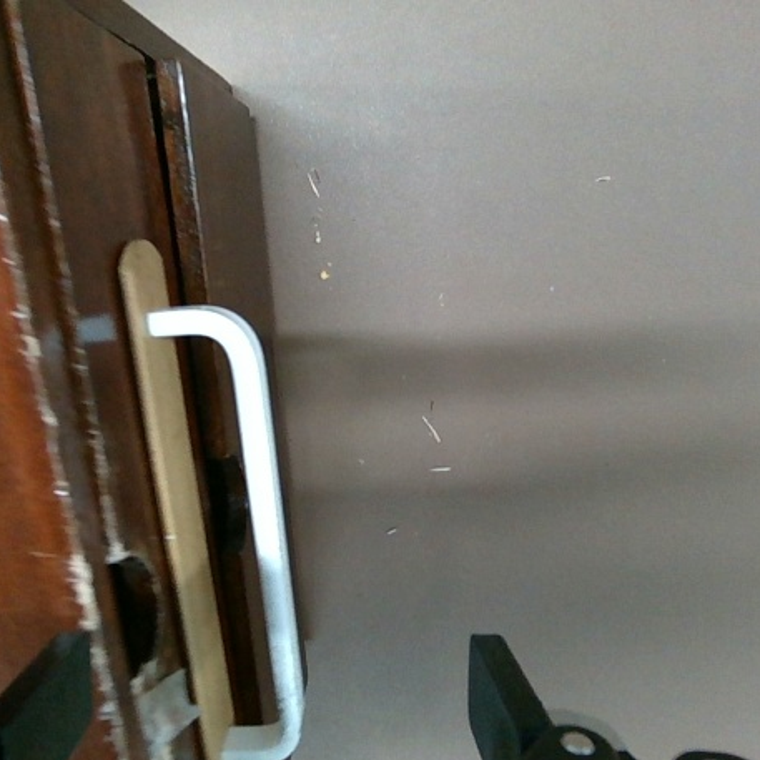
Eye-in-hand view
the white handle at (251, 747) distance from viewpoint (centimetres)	21.7
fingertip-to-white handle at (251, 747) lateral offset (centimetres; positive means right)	-1.3
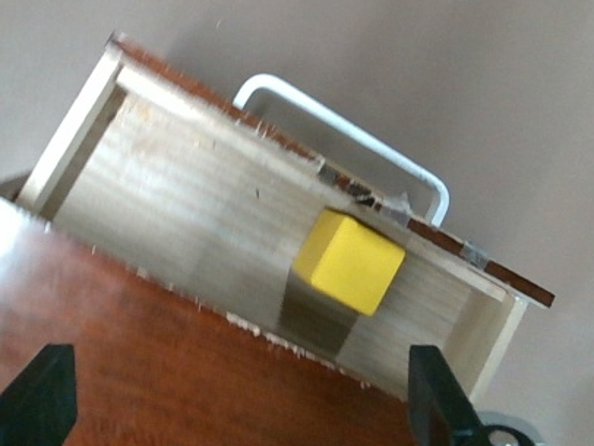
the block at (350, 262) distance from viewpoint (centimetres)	36.1
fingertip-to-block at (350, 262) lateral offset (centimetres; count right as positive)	5.6
